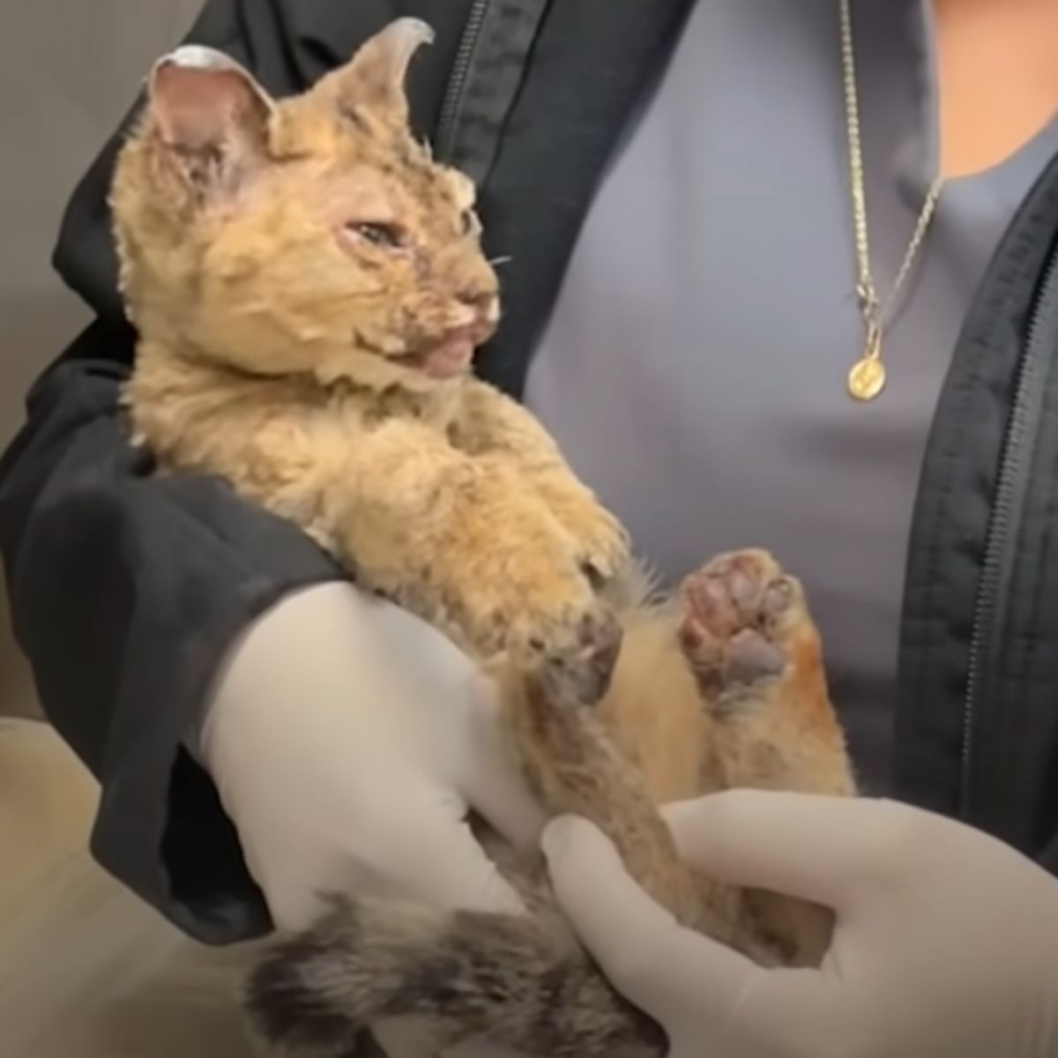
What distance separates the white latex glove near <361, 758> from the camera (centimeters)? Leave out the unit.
90
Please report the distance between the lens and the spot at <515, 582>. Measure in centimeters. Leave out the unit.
88
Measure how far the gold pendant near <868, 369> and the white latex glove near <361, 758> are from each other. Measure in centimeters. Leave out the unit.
17
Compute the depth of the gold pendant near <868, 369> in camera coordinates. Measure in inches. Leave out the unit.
37
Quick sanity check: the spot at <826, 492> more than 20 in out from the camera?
Yes.
